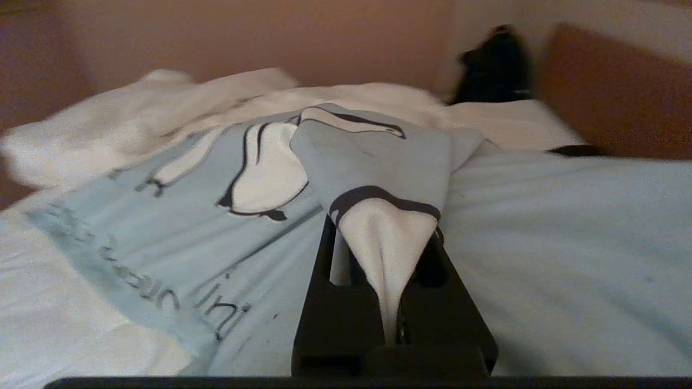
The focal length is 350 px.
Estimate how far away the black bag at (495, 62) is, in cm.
161.7
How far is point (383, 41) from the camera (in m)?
2.06
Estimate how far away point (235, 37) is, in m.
2.13
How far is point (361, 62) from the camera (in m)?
2.14
